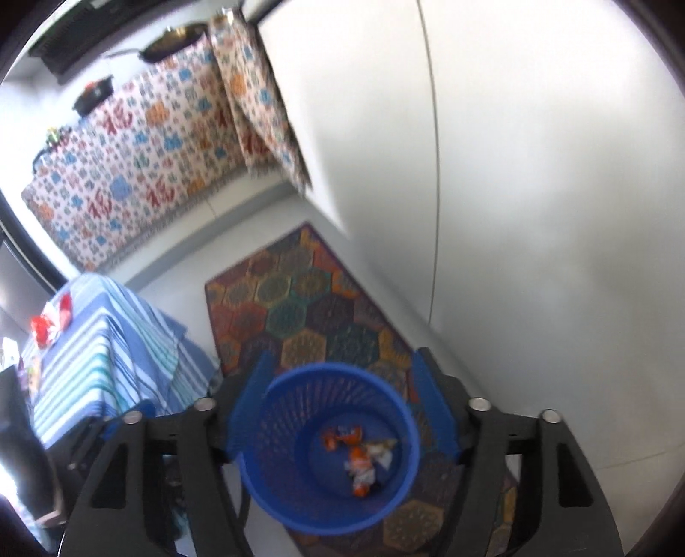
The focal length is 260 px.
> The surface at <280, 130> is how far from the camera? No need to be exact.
0.63 metres.
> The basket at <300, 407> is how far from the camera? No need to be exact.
0.45 metres.
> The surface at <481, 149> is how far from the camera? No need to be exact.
0.20 metres.
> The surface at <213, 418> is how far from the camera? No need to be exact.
0.07 metres.
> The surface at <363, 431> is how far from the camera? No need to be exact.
0.49 metres.
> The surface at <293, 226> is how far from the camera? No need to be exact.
1.02 metres.
